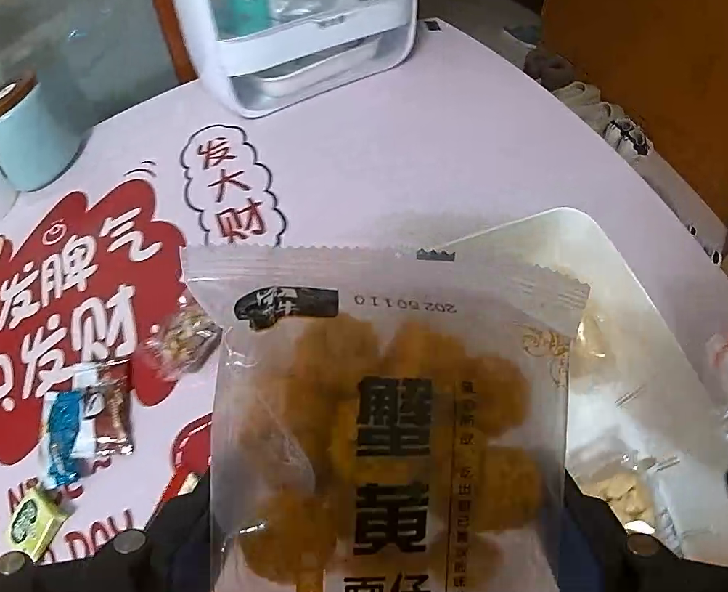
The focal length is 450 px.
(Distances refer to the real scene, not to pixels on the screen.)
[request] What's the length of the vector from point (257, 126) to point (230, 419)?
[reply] Approximately 0.461 metres.
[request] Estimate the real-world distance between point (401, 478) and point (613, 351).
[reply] It's about 0.268 metres.
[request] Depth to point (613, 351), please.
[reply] Maybe 0.285 metres.
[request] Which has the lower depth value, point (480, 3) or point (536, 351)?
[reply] point (536, 351)
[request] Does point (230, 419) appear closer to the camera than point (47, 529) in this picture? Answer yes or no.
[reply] yes
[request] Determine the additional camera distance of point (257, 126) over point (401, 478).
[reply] Just about 0.398 metres.
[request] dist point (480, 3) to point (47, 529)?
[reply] Just about 3.053 metres.
